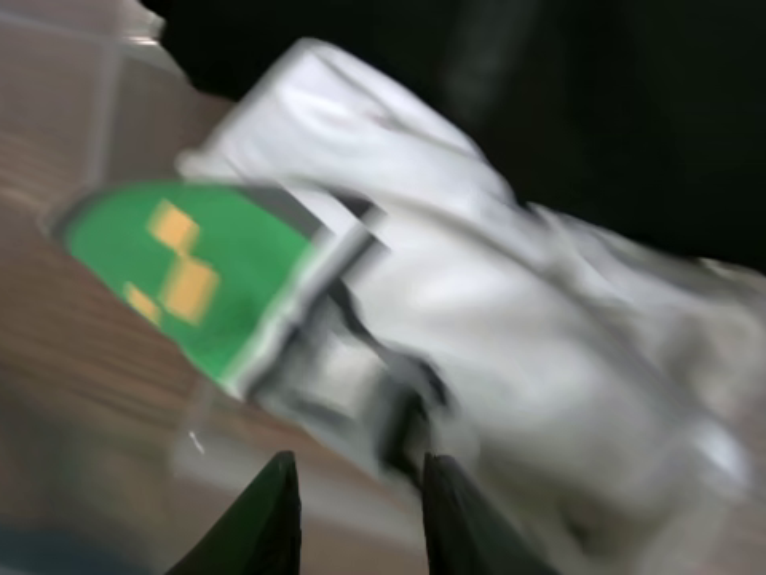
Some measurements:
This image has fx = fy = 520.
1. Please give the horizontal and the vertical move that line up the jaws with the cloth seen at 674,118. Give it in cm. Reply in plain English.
The planar move that aligns the end effector with the cloth seen at 674,118 is 7.1 centimeters right and 5.6 centimeters up.
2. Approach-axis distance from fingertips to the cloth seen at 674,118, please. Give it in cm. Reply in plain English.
The axial distance from the jaws to the cloth seen at 674,118 is 5.5 centimeters.
